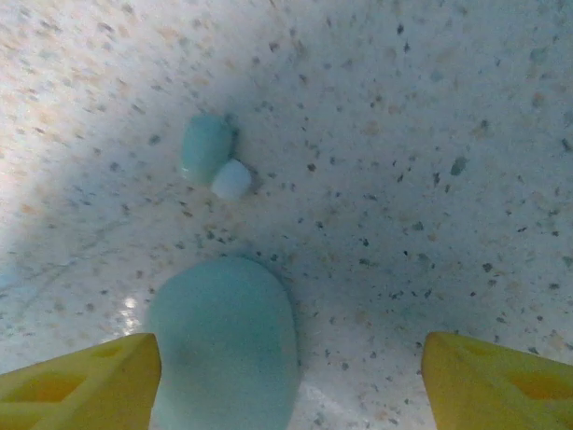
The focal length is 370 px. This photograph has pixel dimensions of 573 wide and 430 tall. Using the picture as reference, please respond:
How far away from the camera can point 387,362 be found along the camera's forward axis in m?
0.11

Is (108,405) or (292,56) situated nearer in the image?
(108,405)

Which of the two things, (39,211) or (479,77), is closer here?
(479,77)

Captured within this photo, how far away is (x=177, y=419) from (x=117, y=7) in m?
0.13

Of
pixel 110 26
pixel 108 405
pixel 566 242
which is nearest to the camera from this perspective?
pixel 108 405

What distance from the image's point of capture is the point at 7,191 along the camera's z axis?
5.49 inches

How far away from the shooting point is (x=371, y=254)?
0.358 ft

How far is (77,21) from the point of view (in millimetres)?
126

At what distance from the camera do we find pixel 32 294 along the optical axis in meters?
0.14

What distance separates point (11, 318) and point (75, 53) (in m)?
0.11

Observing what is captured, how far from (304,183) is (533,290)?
70 mm

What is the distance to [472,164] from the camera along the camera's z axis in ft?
0.33

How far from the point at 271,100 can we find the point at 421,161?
48 millimetres

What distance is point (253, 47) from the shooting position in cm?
11.2

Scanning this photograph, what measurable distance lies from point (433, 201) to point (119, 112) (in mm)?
106

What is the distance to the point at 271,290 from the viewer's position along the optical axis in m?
0.10

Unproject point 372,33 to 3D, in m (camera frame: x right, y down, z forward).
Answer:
(0.025, -0.052, 0.104)

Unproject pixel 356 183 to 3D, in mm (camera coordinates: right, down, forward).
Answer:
(21, -9, 108)

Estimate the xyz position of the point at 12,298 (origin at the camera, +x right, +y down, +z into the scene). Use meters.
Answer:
(-0.109, 0.033, 0.144)

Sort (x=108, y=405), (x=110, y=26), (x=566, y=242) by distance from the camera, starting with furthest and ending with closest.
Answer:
1. (x=110, y=26)
2. (x=566, y=242)
3. (x=108, y=405)

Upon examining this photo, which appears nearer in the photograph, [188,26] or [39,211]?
[188,26]

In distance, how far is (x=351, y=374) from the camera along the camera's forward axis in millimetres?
114
